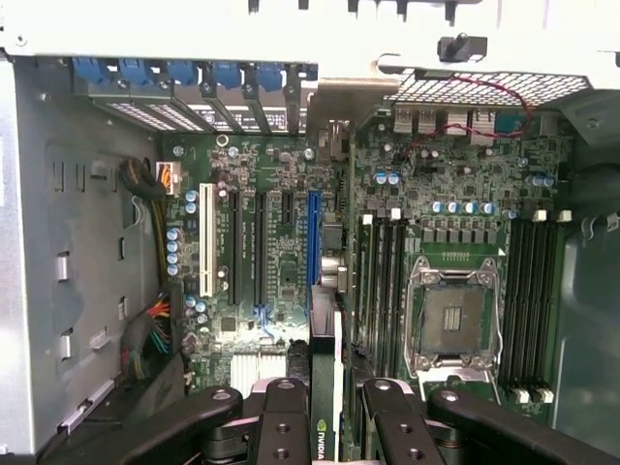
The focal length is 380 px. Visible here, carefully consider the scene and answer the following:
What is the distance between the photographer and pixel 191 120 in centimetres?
24.2

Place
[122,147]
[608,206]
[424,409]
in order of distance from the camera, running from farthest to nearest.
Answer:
1. [608,206]
2. [122,147]
3. [424,409]

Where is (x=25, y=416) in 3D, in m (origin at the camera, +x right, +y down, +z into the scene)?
(-0.120, 0.076, 0.160)

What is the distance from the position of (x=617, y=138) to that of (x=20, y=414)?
0.347 meters

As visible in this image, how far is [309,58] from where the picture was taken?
144 millimetres

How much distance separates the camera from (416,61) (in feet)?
0.479

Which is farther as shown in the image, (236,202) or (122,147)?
(236,202)

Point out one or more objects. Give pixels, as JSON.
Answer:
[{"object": "gpu", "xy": [321, 432]}]

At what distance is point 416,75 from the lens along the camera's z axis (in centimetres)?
16.7

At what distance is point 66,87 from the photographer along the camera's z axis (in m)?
0.176

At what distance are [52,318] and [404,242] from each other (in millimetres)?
234

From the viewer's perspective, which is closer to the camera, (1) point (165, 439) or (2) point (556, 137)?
(1) point (165, 439)

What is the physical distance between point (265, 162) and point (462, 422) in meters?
0.239

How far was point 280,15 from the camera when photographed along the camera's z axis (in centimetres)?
30.2

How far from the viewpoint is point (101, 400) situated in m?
0.209

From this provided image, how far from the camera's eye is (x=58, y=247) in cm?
17.6

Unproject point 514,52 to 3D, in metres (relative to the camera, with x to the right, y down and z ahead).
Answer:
(0.080, -0.072, 0.146)

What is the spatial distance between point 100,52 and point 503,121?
0.269m
